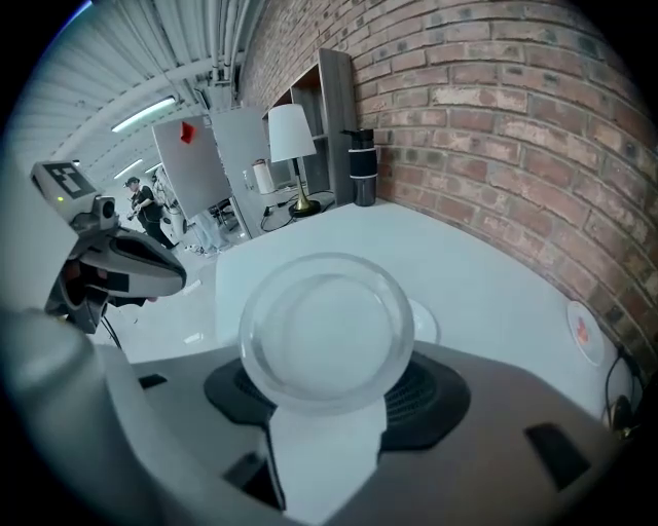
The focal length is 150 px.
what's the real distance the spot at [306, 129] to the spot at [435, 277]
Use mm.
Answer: 546 millimetres
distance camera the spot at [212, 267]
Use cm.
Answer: 164.1 centimetres
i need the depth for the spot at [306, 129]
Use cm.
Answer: 39.9 centimetres
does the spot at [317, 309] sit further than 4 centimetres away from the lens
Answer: yes
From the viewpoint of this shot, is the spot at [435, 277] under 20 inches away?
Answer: yes
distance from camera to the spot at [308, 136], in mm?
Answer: 411 millimetres
